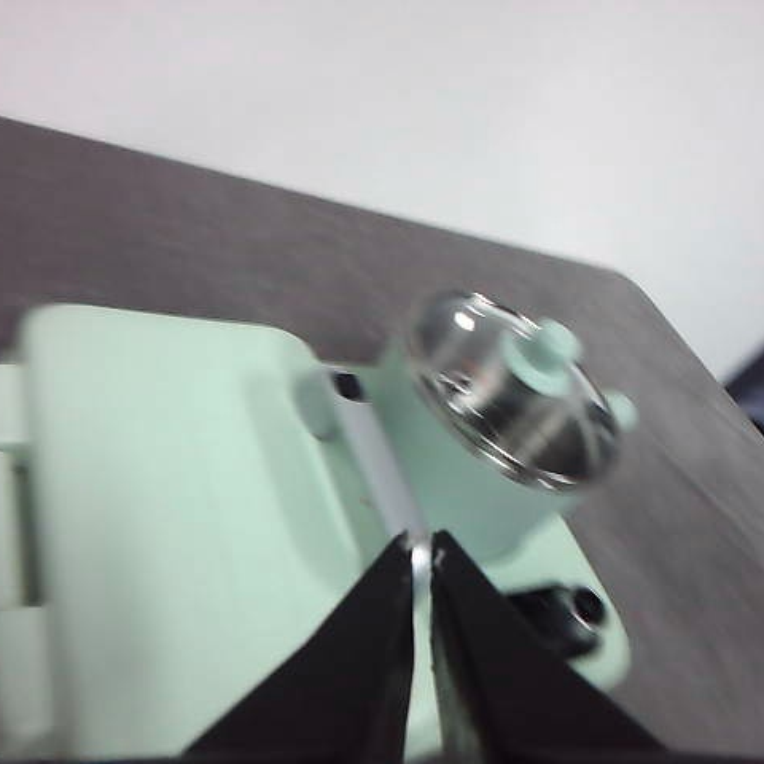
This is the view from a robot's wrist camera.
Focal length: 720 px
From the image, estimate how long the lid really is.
14.9 centimetres
